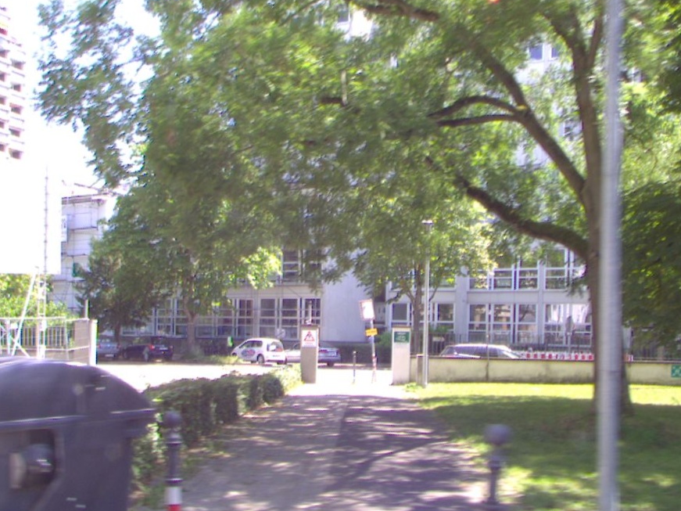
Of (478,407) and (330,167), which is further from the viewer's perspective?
(478,407)

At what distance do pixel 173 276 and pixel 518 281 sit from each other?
80.4 feet

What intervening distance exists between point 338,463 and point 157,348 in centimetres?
3720

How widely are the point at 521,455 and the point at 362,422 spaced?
3.72m

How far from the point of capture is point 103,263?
49.0 meters

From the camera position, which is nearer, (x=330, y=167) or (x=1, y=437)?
(x=1, y=437)

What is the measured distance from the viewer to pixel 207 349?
52.7 metres

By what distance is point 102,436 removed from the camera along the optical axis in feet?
10.5

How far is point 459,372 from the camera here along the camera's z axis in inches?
981

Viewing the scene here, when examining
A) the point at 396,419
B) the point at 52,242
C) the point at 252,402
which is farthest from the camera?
the point at 52,242

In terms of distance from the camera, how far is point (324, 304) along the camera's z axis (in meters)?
52.4

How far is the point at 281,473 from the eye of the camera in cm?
771

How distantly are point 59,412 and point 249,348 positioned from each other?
42.0m

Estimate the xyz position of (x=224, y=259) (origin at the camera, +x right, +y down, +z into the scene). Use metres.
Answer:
(-2.39, 0.09, 15.77)

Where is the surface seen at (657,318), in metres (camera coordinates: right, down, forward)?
(6.01, 1.18, 14.77)

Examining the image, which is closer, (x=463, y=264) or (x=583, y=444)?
(x=583, y=444)

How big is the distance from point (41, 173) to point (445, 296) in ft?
117

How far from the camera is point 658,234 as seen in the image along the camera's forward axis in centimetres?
1657

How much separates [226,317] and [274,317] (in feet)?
13.4

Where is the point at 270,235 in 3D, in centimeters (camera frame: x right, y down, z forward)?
(-131, -33, 1426)

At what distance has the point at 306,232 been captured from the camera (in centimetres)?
1794

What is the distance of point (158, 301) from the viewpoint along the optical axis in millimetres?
51004

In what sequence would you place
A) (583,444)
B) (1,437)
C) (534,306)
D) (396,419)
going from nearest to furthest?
1. (1,437)
2. (583,444)
3. (396,419)
4. (534,306)
